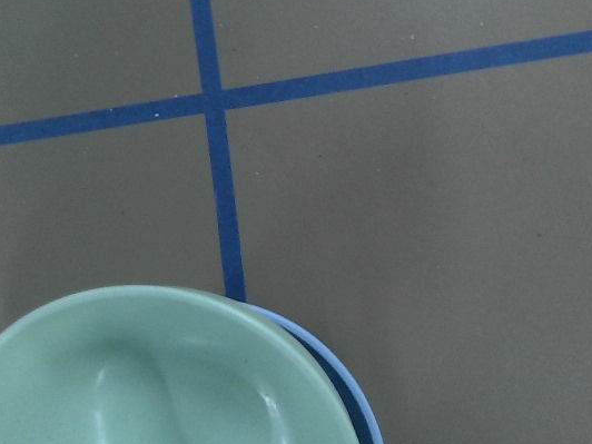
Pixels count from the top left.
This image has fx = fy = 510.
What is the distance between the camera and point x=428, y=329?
235mm from the camera.

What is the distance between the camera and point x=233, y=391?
203mm from the camera.

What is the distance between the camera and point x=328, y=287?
242mm from the camera.

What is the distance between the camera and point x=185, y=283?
251mm from the camera.

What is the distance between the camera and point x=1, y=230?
265mm from the camera.

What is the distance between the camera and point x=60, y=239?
260mm from the camera.

